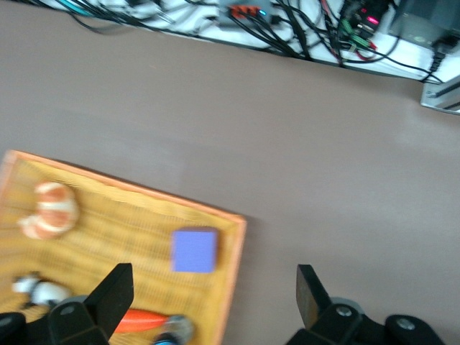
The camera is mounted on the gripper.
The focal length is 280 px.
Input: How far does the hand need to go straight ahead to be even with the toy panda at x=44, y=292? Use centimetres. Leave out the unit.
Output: 27.8
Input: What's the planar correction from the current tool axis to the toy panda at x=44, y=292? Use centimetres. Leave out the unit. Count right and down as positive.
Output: [-30.1, 15.7]
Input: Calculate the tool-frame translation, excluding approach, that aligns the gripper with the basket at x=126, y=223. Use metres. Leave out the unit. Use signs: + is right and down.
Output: [-0.174, 0.049]
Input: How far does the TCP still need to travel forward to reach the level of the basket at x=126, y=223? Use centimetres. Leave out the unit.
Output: 31.6
